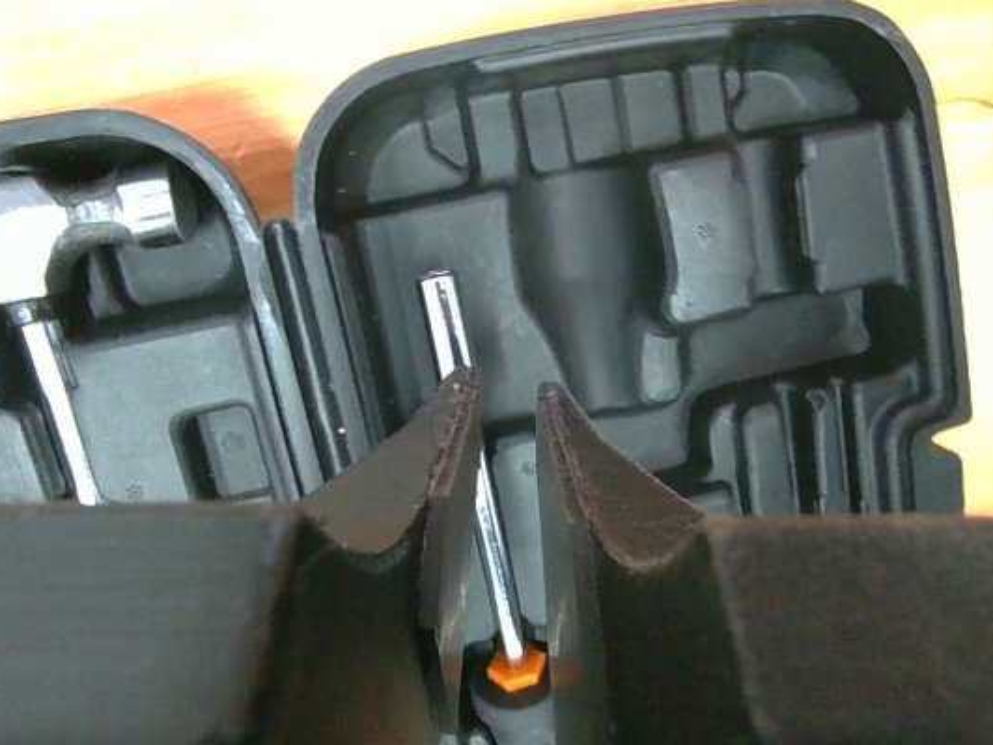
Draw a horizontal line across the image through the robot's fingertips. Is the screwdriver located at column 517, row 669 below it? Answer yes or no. Yes.
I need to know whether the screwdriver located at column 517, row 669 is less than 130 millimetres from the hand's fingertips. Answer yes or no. Yes.
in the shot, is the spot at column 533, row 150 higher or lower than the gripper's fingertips Higher.
